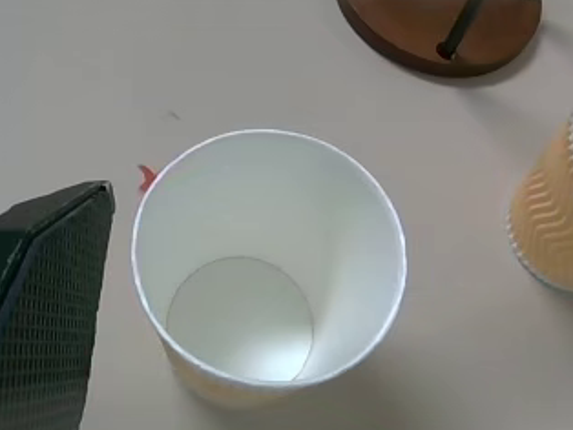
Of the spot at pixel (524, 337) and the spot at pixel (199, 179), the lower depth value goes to the spot at pixel (199, 179).
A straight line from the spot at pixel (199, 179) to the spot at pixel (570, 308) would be 6.7 inches long.
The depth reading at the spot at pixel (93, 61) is 11.9 inches.
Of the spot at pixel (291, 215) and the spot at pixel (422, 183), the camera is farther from the spot at pixel (422, 183).
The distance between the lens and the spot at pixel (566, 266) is 11.3 inches.
